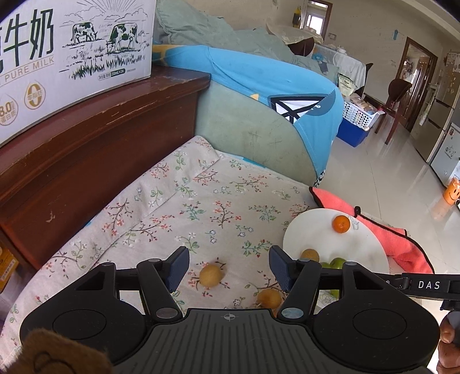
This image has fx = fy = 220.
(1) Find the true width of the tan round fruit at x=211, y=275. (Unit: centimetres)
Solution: Roughly 2.7cm.
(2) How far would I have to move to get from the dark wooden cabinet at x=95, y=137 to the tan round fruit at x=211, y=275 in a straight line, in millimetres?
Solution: Roughly 226mm.
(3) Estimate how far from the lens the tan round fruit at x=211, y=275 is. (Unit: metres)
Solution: Roughly 0.249m.
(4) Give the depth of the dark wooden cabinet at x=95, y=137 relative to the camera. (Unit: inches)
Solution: Roughly 8.8in.
